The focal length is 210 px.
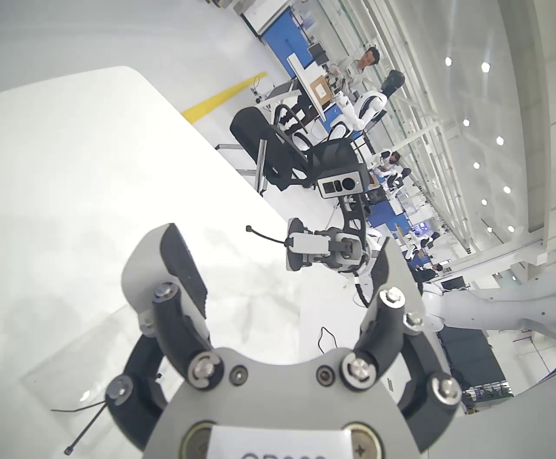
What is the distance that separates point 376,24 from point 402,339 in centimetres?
586.7

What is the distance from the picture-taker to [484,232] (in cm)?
503.9

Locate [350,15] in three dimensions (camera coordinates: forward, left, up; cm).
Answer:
(382.6, -133.9, 425.8)

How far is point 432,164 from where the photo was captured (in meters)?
4.726

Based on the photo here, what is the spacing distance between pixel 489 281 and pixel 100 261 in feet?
22.816

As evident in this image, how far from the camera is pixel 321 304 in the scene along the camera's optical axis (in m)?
1.929

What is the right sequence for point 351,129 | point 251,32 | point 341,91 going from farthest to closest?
point 251,32
point 351,129
point 341,91

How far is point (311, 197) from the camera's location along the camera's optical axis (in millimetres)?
2987

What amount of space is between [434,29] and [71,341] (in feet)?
19.275

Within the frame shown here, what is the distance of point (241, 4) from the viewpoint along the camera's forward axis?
350.1 centimetres

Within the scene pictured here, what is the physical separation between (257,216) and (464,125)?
19.312ft

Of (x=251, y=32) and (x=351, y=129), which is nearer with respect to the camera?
(x=351, y=129)

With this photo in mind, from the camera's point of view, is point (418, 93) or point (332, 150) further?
point (418, 93)

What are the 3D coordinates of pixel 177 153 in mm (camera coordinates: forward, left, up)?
(396, 205, 148)

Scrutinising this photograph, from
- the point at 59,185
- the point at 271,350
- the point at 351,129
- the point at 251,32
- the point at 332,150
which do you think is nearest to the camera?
the point at 59,185

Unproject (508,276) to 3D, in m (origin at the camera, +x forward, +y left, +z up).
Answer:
(4.479, -5.305, -1.112)

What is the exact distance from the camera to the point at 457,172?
4.662 metres

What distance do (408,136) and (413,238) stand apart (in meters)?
2.386

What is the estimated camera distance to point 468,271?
4648 mm

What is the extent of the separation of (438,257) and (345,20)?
560.5cm

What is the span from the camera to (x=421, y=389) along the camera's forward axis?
6.1 cm

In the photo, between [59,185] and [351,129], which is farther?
[351,129]

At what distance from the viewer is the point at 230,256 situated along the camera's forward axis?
15.47 inches
